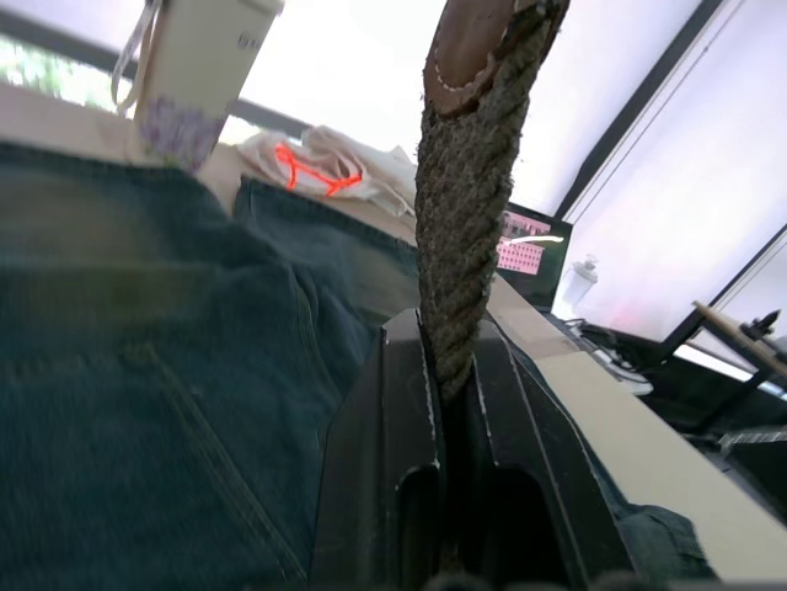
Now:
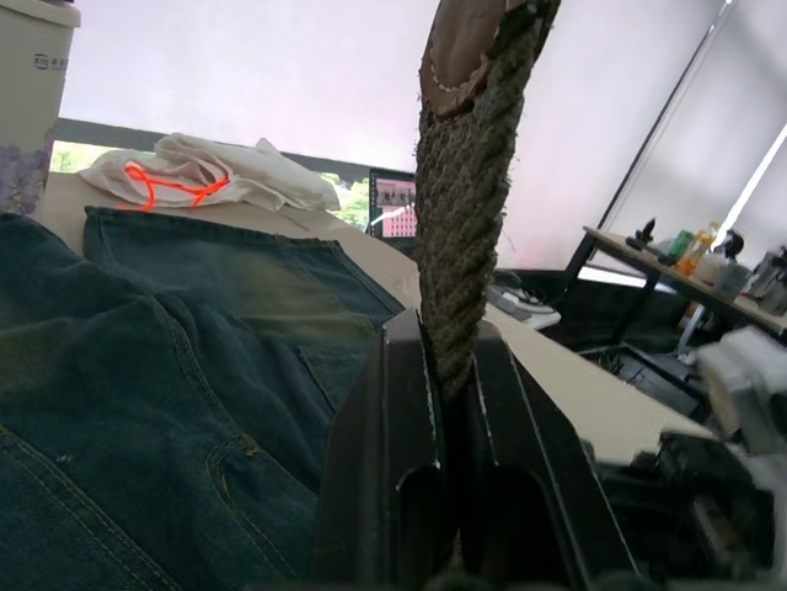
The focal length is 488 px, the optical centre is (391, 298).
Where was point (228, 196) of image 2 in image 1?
[358, 193]
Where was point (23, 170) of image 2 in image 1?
[201, 133]
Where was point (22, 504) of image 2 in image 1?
[161, 419]
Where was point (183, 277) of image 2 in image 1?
[312, 256]
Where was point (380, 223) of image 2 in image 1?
hidden
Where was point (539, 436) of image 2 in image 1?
on the gripper
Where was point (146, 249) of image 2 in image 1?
[284, 224]
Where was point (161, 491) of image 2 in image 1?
[273, 445]
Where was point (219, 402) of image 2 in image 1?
[332, 378]
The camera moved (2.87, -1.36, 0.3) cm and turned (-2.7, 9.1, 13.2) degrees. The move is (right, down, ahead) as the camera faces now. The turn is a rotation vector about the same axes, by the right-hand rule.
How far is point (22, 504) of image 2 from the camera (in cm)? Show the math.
Match in image 1: (161, 419)
Lens distortion: small
Without the rotation = (161, 419) rotated by (2.7, -9.1, -13.2) degrees = (98, 467)
Shift in x = 98 - 22 = 76 px
Pixels from centre = 98 - 391 = -293 px
Depth = (focal length · move right - pixels from centre · move ahead) / shift = (488 · 2.87 - (-293) · 0.3) / 76 = (1400.56 - (-87.9)) / 76 = 1488.46 / 76 = 19.6 cm
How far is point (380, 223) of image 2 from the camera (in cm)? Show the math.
Match in image 1: hidden, so can't triangulate
Estimated depth ≈ 103.6 cm
